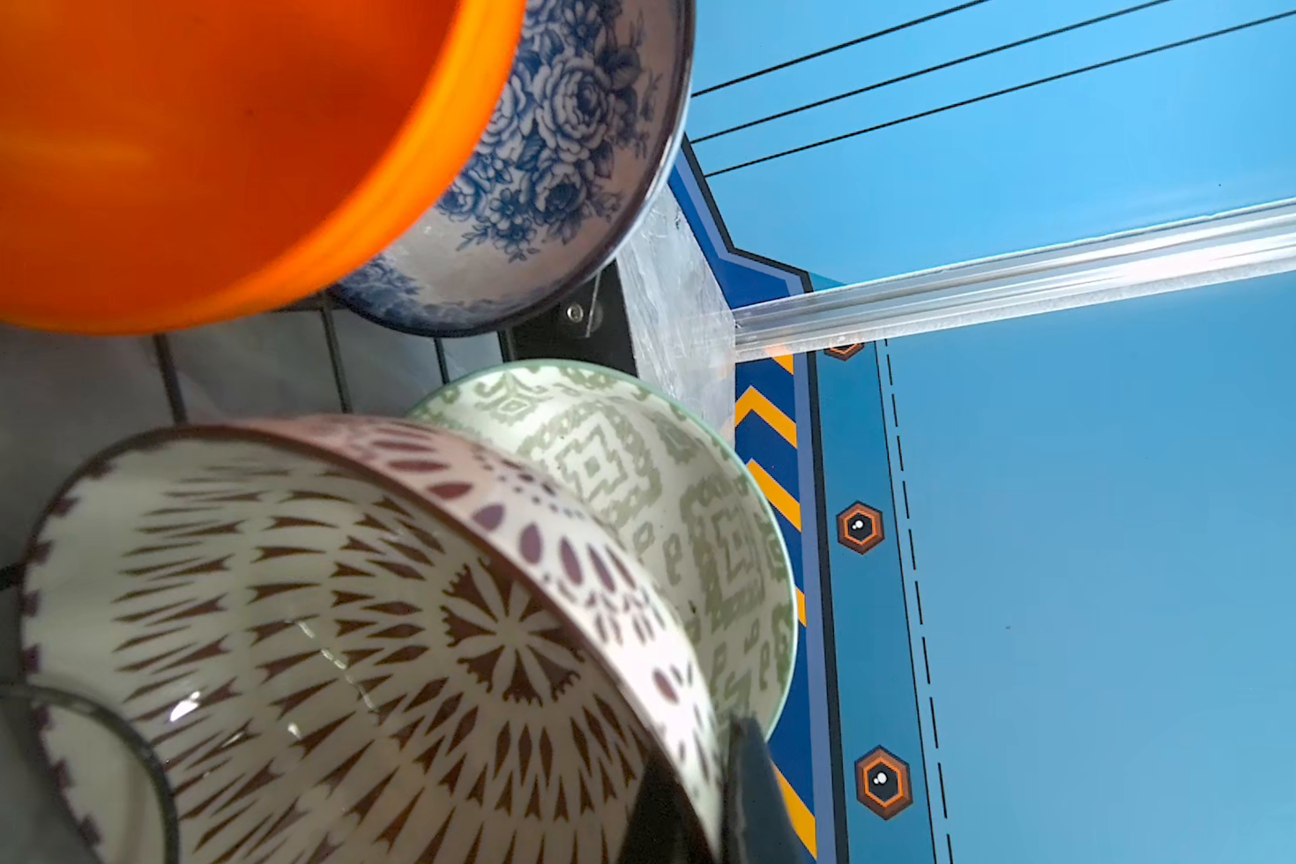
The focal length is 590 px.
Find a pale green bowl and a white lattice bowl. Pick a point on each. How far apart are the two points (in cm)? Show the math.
Pale green bowl: pixel (688, 495), depth: about 17.5 cm
White lattice bowl: pixel (360, 678), depth: about 12.7 cm
Gap across the image: about 7.4 cm
Depth gap = 17.5 - 12.7 = 4.8 cm
Total distance = sqrt(gap across the image^2 + depth gap^2) = sqrt(7.4^2 + 4.8^2) = 8.8 cm
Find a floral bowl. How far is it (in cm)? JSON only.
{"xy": [580, 83], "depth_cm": 16.8}
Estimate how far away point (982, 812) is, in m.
0.449
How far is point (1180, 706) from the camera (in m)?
0.437
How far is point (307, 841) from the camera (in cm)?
11.7
